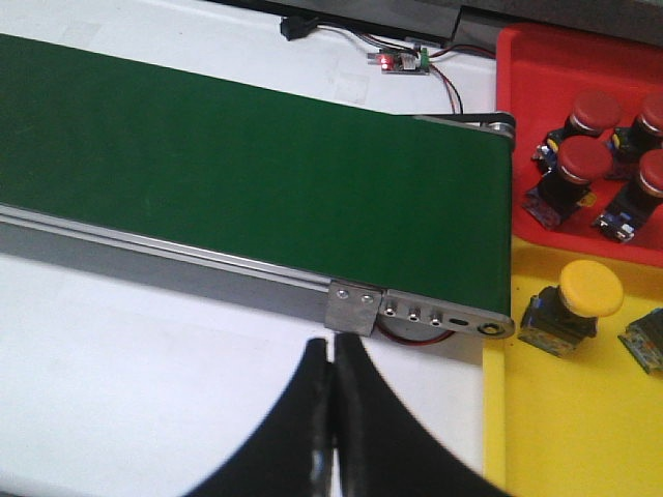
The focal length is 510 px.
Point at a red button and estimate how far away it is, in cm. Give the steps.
Pixel: (597, 111)
Opposite edges: (575, 99), (617, 120)
Size in the image = √((617 − 575)² + (120 − 99)²) = 47 px
Actual size ≈ 3.5 cm
Distance from the camera = focal length × actual size ÷ size in the image = 510 × 3.5 ÷ 47 = 38.0 cm
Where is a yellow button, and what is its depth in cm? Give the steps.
Pixel: (593, 292)
Opposite edges: (559, 288), (622, 288)
Size in the image = 622 − 559 = 63 px
Actual size ≈ 3.6 cm
Distance from the camera = focal length × actual size ÷ size in the image = 510 × 3.6 ÷ 63 = 29.1 cm
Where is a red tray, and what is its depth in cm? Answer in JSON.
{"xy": [546, 64], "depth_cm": 52.1}
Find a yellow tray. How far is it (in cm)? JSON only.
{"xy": [574, 421], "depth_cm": 34.0}
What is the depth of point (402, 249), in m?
0.324
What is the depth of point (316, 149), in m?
0.363
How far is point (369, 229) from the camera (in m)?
0.330
